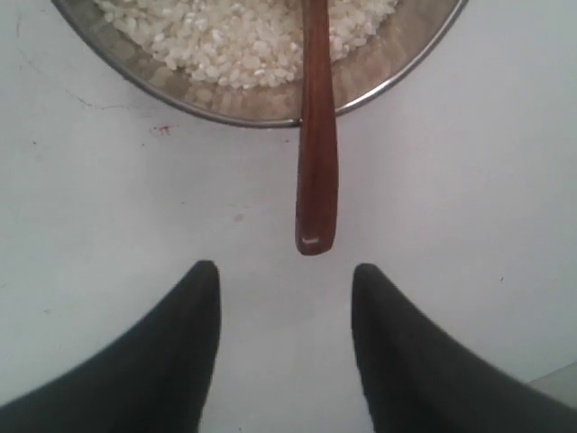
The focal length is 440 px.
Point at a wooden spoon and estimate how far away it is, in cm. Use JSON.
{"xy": [317, 188], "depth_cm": 16.0}
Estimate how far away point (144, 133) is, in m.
0.21
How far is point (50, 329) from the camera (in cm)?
24.5
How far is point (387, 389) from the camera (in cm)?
8.9
